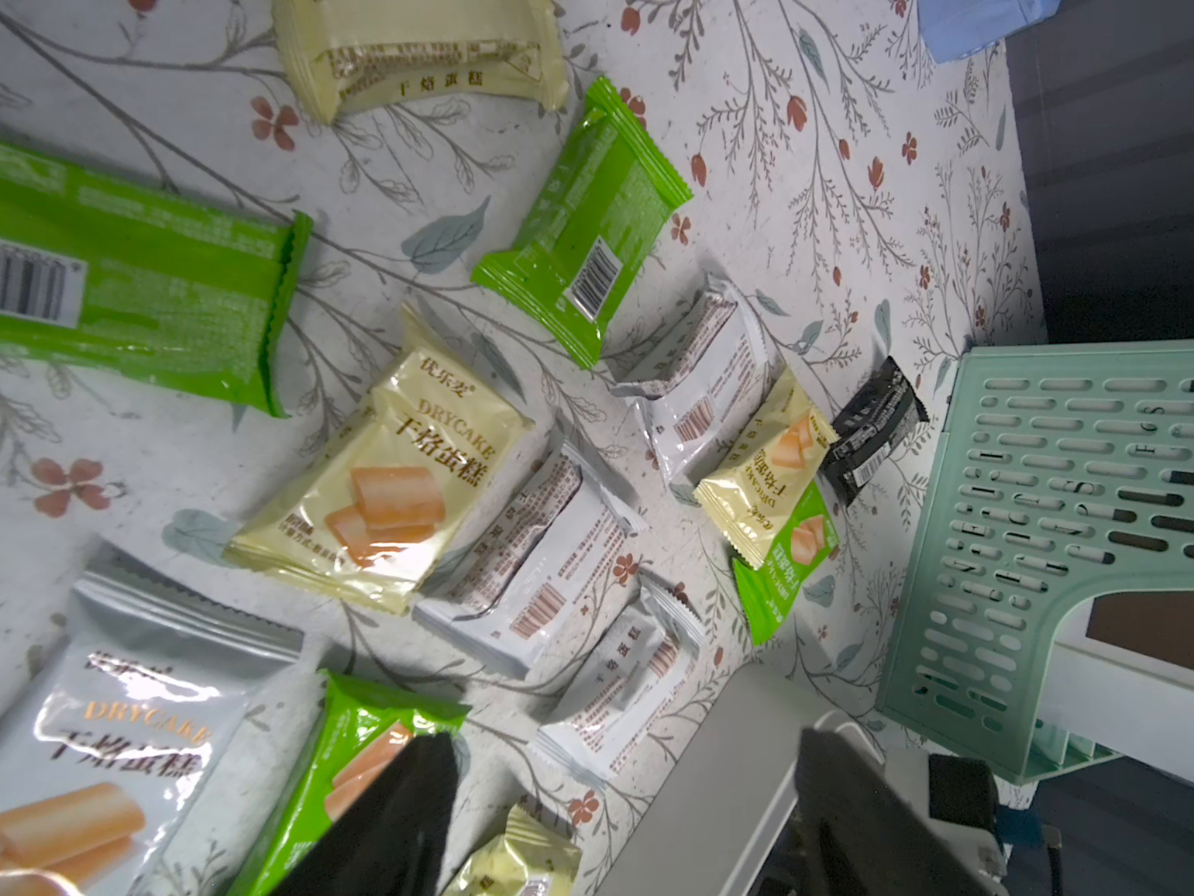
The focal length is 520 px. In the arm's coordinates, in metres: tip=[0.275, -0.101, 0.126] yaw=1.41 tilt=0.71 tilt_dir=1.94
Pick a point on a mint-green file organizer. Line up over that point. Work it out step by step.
Mint-green file organizer: at (1138, 466)
Where the gripper would land: (432, 585)
Error right in the picture: about 0.367 m
Error up in the picture: about 0.021 m
Picture right, in the arm's axes = (cos(yaw), sin(yaw)) = (cos(1.41), sin(1.41)) = (0.160, 0.987)
Picture up, in the arm's axes = (-sin(yaw), cos(yaw)) = (-0.987, 0.160)
Move = error right * picture right + error up * picture up = 0.367 * (0.160, 0.987) + 0.021 * (-0.987, 0.160) = (0.038, 0.366) m
Target = tip + move = (0.275, -0.101) + (0.038, 0.366) = (0.313, 0.265) m
Length of the move = sqrt(0.038^2 + 0.366^2) = 0.368 m
Lined up to begin with (within 0.02 m)? 0.368 >= 0.02, so no
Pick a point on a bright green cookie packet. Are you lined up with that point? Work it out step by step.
Bright green cookie packet: at (373, 718)
Where the gripper would land: (432, 585)
Error right in the picture: about -0.023 m
Error up in the picture: about -0.035 m
Picture right, in the arm's axes = (cos(yaw), sin(yaw)) = (cos(1.41), sin(1.41)) = (0.160, 0.987)
Picture up, in the arm's axes = (-sin(yaw), cos(yaw)) = (-0.987, 0.160)
Move = error right * picture right + error up * picture up = -0.023 * (0.160, 0.987) + (-0.035) * (-0.987, 0.160) = (0.031, -0.028) m
Target = tip + move = (0.275, -0.101) + (0.031, -0.028) = (0.306, -0.129) m
Length of the move = sqrt(0.031^2 + (-0.028)^2) = 0.042 m
Lined up (within 0.02 m)? 0.042 >= 0.02, so no
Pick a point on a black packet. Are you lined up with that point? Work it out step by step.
Black packet: at (879, 418)
Where the gripper would land: (432, 585)
Error right in the picture: about 0.250 m
Error up in the picture: about 0.048 m
Picture right, in the arm's axes = (cos(yaw), sin(yaw)) = (cos(1.41), sin(1.41)) = (0.160, 0.987)
Picture up, in the arm's axes = (-sin(yaw), cos(yaw)) = (-0.987, 0.160)
Move = error right * picture right + error up * picture up = 0.250 * (0.160, 0.987) + 0.048 * (-0.987, 0.160) = (-0.007, 0.254) m
Target = tip + move = (0.275, -0.101) + (-0.007, 0.254) = (0.268, 0.153) m
Length of the move = sqrt((-0.007)^2 + 0.254^2) = 0.254 m
Lined up (within 0.02 m)? 0.254 >= 0.02, so no
